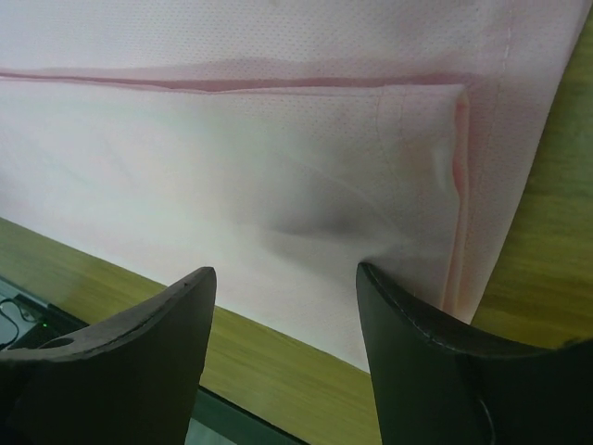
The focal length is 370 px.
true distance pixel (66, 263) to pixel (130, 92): 0.223 m
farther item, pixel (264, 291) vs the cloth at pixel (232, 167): pixel (264, 291)
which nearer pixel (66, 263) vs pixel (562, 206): pixel (562, 206)
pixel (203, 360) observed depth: 0.131 m
